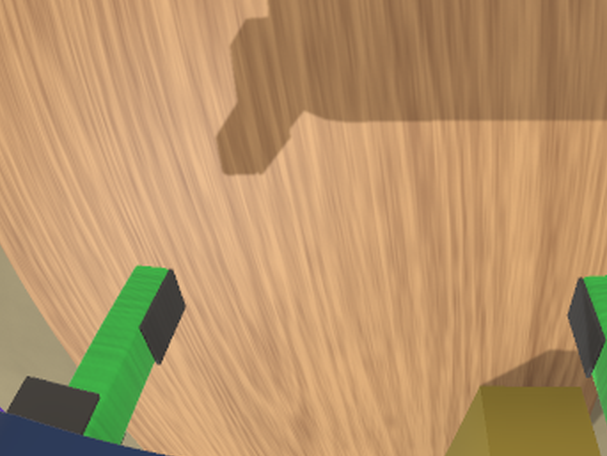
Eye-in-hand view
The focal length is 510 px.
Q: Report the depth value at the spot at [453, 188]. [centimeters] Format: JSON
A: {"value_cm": 15.0}
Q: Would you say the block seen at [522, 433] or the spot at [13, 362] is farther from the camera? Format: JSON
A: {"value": "spot at [13, 362]"}
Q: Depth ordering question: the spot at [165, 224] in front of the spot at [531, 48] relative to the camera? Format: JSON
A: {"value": false}
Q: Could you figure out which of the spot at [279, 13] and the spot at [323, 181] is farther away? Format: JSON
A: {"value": "spot at [323, 181]"}
